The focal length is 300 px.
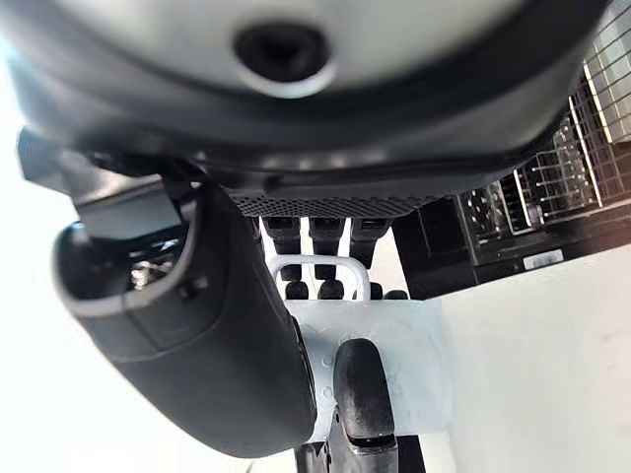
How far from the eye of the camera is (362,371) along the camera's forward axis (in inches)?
4.50

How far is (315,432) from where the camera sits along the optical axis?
0.402 ft

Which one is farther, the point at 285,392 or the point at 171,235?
the point at 285,392

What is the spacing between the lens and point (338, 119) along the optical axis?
0.049 meters

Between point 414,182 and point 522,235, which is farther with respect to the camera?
point 522,235

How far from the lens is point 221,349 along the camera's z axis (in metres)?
0.061

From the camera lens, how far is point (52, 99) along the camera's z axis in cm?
4.3

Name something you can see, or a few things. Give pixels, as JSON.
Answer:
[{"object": "mug", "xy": [403, 364]}]

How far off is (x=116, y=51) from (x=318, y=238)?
11.0 centimetres

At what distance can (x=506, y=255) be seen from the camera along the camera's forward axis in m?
0.355

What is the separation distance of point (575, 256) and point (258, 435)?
42.6 centimetres

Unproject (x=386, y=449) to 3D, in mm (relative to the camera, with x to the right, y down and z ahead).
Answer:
(26, 73, 108)

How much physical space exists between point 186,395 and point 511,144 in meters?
0.084

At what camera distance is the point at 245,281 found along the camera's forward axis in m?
0.062

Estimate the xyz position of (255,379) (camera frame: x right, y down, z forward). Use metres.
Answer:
(-0.015, 0.033, 0.074)

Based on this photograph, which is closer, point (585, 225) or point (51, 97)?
point (51, 97)

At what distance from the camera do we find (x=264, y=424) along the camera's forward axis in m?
0.087
